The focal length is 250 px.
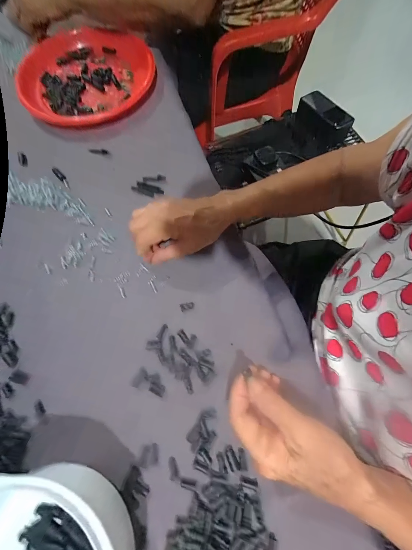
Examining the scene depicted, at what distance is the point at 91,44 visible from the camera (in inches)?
17.83

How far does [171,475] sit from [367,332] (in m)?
0.239

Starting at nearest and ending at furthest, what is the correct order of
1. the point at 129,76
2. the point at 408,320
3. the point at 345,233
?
the point at 408,320, the point at 129,76, the point at 345,233

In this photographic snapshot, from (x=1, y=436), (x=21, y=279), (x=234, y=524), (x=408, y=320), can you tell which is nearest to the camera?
(x=408, y=320)

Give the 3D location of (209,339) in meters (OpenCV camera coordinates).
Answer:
(0.004, 0.076, 0.291)

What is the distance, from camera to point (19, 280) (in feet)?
1.010

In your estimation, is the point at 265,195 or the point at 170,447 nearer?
the point at 170,447

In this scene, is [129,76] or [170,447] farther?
[129,76]

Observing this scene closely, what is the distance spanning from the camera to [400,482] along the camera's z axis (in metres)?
0.216

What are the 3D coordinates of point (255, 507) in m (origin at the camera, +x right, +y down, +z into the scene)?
(0.047, 0.221, 0.235)

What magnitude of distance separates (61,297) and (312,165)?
0.353 metres

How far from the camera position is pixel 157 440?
0.255 meters

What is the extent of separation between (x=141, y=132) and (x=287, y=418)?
425mm

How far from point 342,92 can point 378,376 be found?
0.786 metres

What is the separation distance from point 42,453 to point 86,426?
0.045 metres

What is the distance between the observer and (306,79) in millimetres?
630

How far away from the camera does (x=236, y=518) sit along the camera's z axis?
0.756ft

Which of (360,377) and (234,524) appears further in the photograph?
(360,377)

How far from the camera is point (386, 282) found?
0.235 m

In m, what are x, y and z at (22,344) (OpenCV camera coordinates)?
(-0.216, 0.082, 0.289)

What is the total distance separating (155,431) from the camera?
0.844 feet

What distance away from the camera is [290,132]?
0.579m

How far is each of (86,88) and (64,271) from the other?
33.6 centimetres
